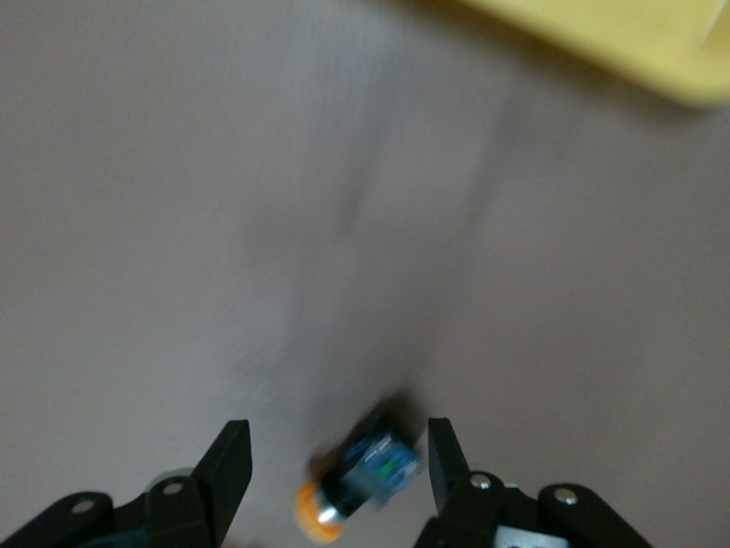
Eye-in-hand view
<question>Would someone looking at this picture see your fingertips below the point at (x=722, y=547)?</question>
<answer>No.</answer>
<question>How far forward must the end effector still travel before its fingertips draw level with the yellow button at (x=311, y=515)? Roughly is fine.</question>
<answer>Looking down the gripper's axis, the fingertips are behind the yellow button at (x=311, y=515) by 0.09m.</answer>
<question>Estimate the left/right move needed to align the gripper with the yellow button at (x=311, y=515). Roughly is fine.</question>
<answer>The lateral move that lines the hand up with the yellow button at (x=311, y=515) is 0.02m left.</answer>
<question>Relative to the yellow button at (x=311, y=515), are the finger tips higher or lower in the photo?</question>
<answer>In the photo, the finger tips appear higher than the yellow button at (x=311, y=515).</answer>
